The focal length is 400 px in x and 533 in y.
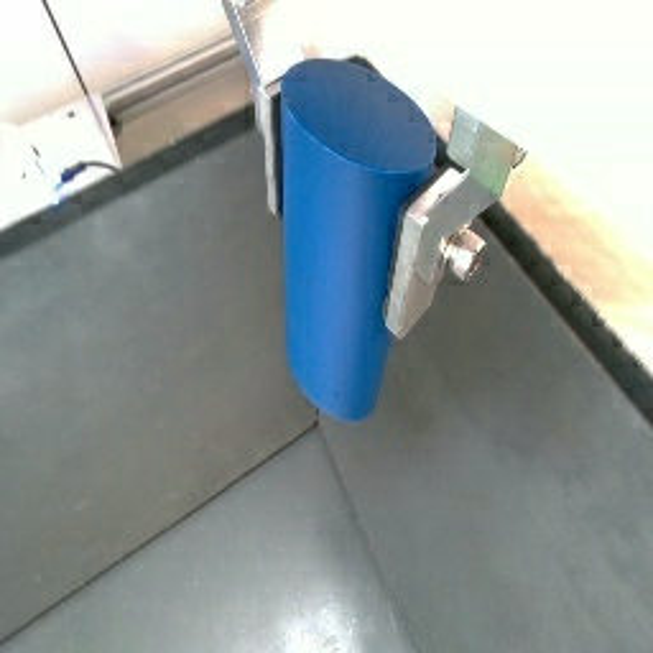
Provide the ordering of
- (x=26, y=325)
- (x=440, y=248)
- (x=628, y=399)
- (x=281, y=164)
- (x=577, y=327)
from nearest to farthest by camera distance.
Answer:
1. (x=440, y=248)
2. (x=281, y=164)
3. (x=628, y=399)
4. (x=577, y=327)
5. (x=26, y=325)

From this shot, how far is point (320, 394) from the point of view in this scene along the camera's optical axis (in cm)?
16.3

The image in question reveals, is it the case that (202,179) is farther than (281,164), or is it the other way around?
(202,179)

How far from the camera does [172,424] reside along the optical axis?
345 mm

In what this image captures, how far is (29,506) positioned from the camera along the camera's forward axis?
0.321 metres

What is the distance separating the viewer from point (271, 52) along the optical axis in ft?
0.409

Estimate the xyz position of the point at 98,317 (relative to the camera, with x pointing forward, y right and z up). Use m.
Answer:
(0.315, -0.175, 0.007)

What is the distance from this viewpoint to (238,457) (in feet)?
1.209

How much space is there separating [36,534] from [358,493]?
26.8 centimetres

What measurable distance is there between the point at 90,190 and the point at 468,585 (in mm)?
358

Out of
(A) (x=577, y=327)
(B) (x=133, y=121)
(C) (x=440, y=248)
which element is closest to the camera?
(C) (x=440, y=248)

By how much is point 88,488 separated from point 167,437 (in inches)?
2.76

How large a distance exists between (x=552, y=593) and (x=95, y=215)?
1.227 ft

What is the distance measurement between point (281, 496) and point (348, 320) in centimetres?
26.3

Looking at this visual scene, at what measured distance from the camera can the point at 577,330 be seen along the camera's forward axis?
0.835 ft

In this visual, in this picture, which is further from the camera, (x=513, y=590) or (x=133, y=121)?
(x=133, y=121)

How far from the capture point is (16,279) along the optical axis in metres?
0.295

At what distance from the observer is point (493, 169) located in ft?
0.317

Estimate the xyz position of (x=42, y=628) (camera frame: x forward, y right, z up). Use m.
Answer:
(0.338, -0.236, -0.192)

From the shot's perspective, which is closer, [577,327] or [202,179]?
[577,327]

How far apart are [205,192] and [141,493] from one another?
20.2 cm

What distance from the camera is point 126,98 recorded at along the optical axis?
65.5 cm

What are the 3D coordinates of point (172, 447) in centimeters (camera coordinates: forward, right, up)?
(34.8, -12.8, -7.8)
